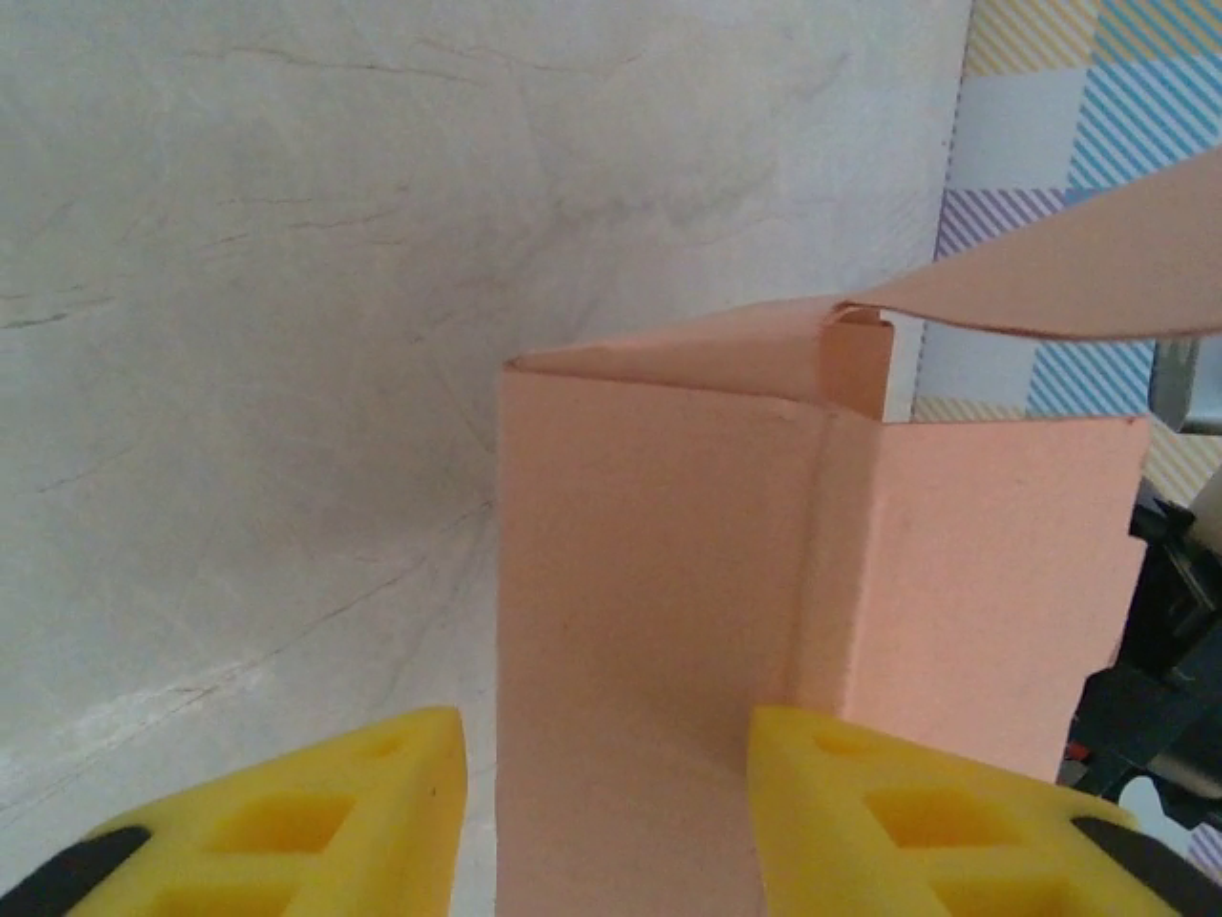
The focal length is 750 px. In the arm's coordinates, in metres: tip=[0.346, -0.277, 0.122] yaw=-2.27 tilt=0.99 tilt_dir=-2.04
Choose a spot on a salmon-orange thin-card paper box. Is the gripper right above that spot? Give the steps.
Salmon-orange thin-card paper box: pixel (728, 543)
Spot straight below the gripper: (181, 569)
Gap right in the picture ≈ 0.011 m
Gap up in the picture ≈ 0.026 m
Picture right, in the arm's axes = (cos(yaw), sin(yaw)) = (cos(-2.27), sin(-2.27)) = (-0.644, -0.765)
Picture up, in the arm's axes = (-sin(yaw), cos(yaw)) = (0.765, -0.644)
Move = gap right * picture right + gap up * picture up = 0.011 * (-0.644, -0.765) + 0.026 * (0.765, -0.644) = (0.013, -0.025) m
Target = tip + move = (0.346, -0.277) + (0.013, -0.025) = (0.359, -0.302) m
Distance to move = sqrt(0.013^2 + (-0.025)^2) = 0.028 m
Lined up (within 0.02 m)? 0.028 >= 0.02, so no
